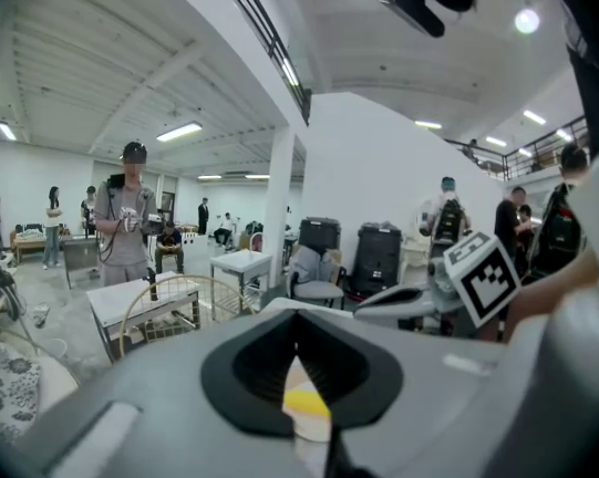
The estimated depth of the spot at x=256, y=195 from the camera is 17.5 feet.
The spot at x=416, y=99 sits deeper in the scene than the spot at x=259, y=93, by 9.3 feet.
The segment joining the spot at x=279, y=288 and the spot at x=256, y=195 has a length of 12.6 feet.
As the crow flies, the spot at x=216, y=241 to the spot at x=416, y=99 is 30.4 feet.
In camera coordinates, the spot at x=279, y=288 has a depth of 8.0 feet.
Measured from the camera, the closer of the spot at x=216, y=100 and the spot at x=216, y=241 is the spot at x=216, y=100.
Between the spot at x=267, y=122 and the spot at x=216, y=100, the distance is 3.1 feet.
